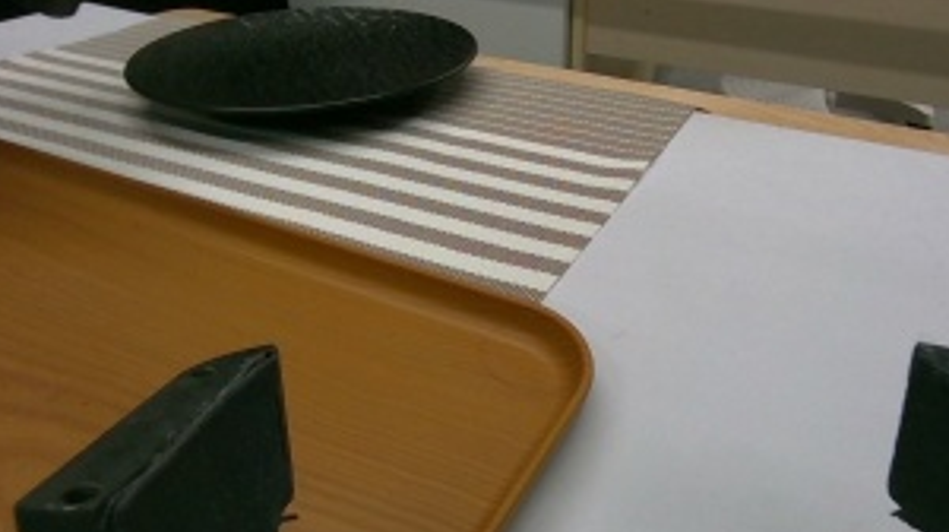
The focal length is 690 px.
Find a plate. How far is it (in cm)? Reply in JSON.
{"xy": [305, 55], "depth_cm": 45.5}
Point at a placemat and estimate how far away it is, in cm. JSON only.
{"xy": [495, 169], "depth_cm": 34.1}
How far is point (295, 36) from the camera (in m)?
0.47
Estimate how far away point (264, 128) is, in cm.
38.1
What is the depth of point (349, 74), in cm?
43.1
